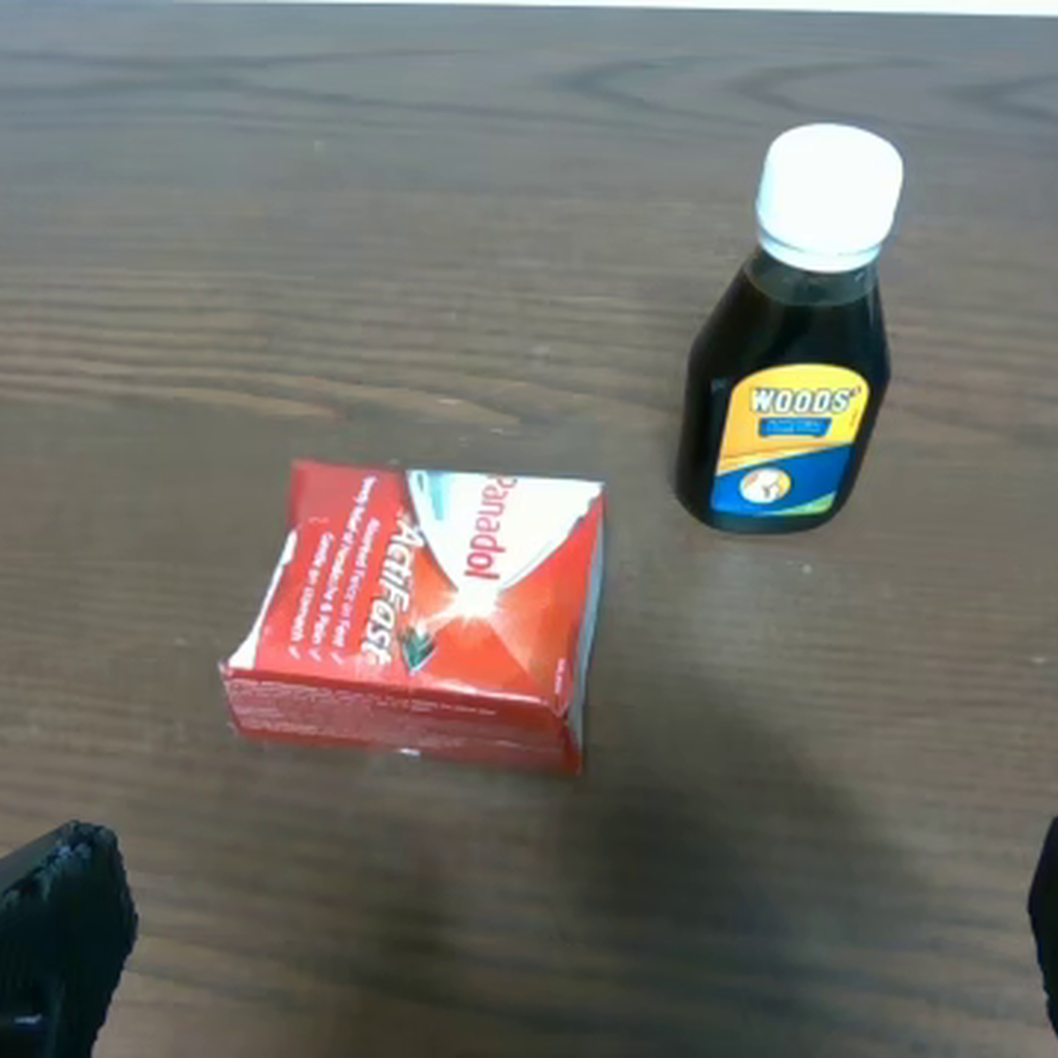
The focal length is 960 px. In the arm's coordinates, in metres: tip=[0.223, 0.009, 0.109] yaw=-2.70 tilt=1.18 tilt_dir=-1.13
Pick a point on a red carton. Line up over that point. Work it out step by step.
Red carton: at (415, 648)
Where the gripper would land: below the picture
Error right in the picture: about -0.031 m
Error up in the picture: about 0.087 m
Picture right, in the arm's axes = (cos(yaw), sin(yaw)) = (cos(-2.70), sin(-2.70)) = (-0.904, -0.427)
Picture up, in the arm's axes = (-sin(yaw), cos(yaw)) = (0.427, -0.904)
Move = error right * picture right + error up * picture up = -0.031 * (-0.904, -0.427) + 0.087 * (0.427, -0.904) = (0.065, -0.065) m
Target = tip + move = (0.223, 0.009) + (0.065, -0.065) = (0.288, -0.056) m
Distance to move = sqrt(0.065^2 + (-0.065)^2) = 0.092 m
Already lined up (within 0.02 m)? 0.092 >= 0.02, so no
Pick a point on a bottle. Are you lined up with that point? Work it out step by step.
Bottle: at (789, 365)
Where the gripper would land: below the picture
Error right in the picture: about 0.058 m
Error up in the picture: about 0.148 m
Picture right, in the arm's axes = (cos(yaw), sin(yaw)) = (cos(-2.70), sin(-2.70)) = (-0.904, -0.427)
Picture up, in the arm's axes = (-sin(yaw), cos(yaw)) = (0.427, -0.904)
Move = error right * picture right + error up * picture up = 0.058 * (-0.904, -0.427) + 0.148 * (0.427, -0.904) = (0.011, -0.159) m
Target = tip + move = (0.223, 0.009) + (0.011, -0.159) = (0.234, -0.150) m
Distance to move = sqrt(0.011^2 + (-0.159)^2) = 0.159 m
Lined up (within 0.02 m)? 0.159 >= 0.02, so no
